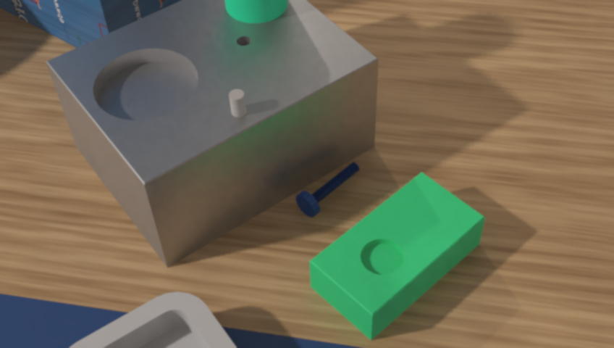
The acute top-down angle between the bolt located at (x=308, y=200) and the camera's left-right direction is 44 degrees.
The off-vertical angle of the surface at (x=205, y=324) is 90 degrees.
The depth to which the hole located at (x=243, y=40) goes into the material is 0.004 m.
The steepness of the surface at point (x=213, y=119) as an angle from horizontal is 0 degrees.
